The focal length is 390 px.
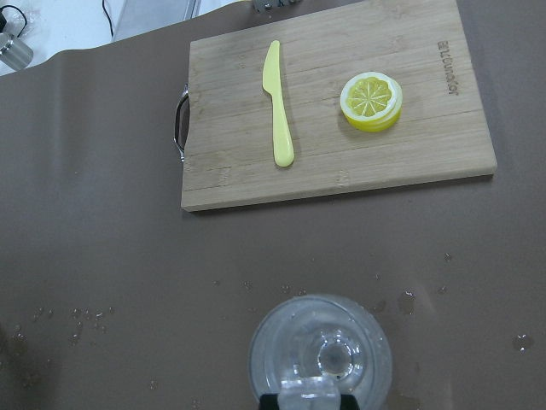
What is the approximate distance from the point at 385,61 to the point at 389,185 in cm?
14.5

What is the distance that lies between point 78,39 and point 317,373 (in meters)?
0.836

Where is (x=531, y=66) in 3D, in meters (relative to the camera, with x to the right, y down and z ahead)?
(0.268, -0.143, 0.410)

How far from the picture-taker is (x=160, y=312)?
0.432 metres

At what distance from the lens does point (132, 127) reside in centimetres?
53.2

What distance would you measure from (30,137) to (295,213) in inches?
16.82

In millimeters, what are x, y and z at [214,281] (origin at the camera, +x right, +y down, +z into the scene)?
(-64, 84, 427)

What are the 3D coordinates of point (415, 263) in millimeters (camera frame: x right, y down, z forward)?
(135, 57, 377)

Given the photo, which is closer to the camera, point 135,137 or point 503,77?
point 503,77

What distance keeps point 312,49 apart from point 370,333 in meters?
0.367

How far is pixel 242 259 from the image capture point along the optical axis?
427 millimetres

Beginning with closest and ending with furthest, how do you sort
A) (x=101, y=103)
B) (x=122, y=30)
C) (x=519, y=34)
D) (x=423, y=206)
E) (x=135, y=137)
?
1. (x=423, y=206)
2. (x=519, y=34)
3. (x=135, y=137)
4. (x=101, y=103)
5. (x=122, y=30)

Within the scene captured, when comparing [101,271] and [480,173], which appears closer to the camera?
[480,173]

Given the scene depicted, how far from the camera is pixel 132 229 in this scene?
478 millimetres

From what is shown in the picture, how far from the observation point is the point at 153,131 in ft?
1.707

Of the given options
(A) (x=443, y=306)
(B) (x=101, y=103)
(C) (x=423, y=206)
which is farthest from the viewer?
(B) (x=101, y=103)

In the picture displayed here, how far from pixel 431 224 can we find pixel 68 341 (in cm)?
41.7

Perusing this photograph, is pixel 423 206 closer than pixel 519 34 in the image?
Yes

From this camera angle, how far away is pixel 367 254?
1.285 feet

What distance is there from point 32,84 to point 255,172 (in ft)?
1.405

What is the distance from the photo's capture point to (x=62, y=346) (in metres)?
0.451

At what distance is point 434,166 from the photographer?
1.272 ft

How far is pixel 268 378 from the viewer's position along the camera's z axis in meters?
0.197
